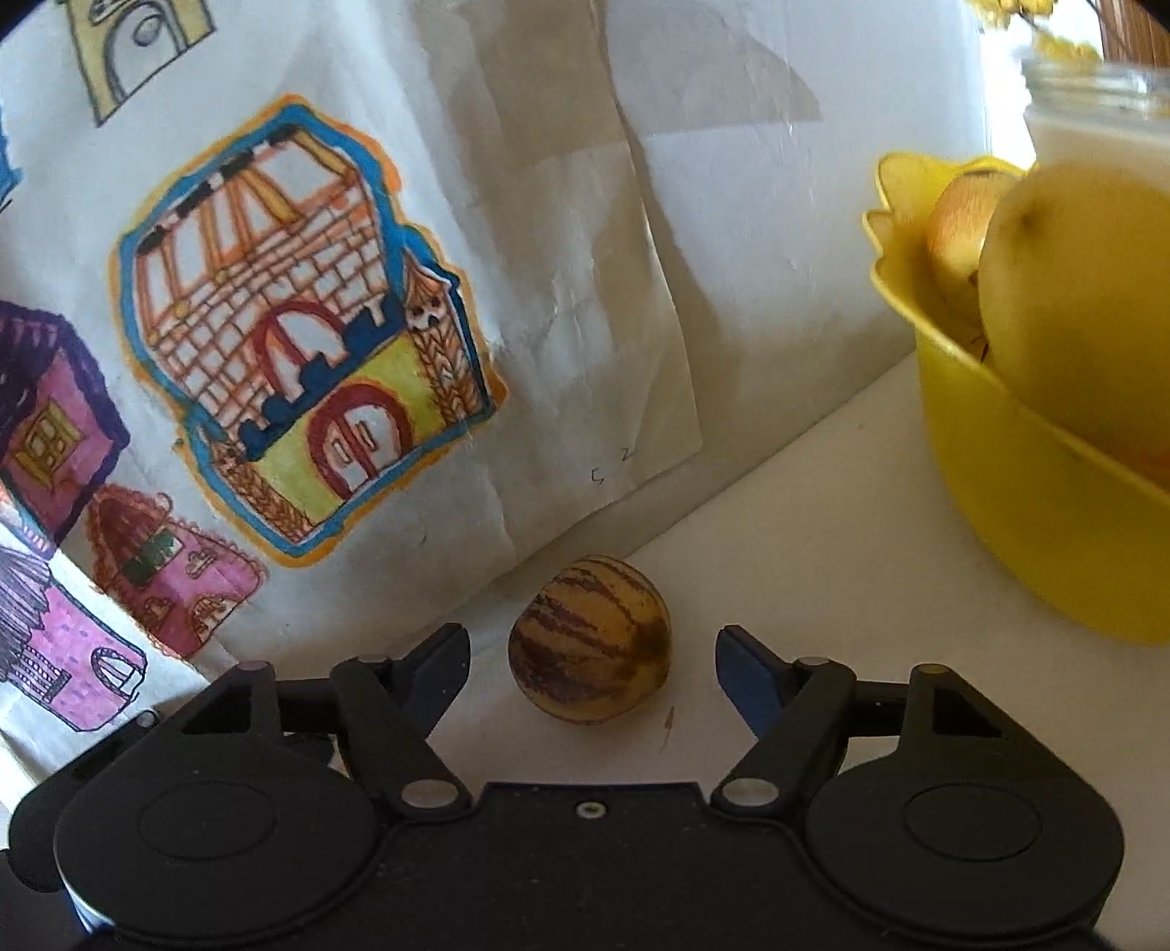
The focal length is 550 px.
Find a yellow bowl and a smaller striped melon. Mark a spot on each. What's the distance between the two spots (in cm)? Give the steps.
Yellow bowl: at (993, 460), depth ≈ 11.2 cm
Smaller striped melon: at (591, 641), depth ≈ 14.4 cm
Difference across the image ≈ 11.4 cm
Depth difference = 14.4 - 11.2 = 3.2 cm
Distance = √(difference across the image² + depth difference²) = √(11.4² + 3.2²) = 11.8 cm
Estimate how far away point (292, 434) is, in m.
0.120
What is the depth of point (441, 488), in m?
0.150
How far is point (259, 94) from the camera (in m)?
0.073
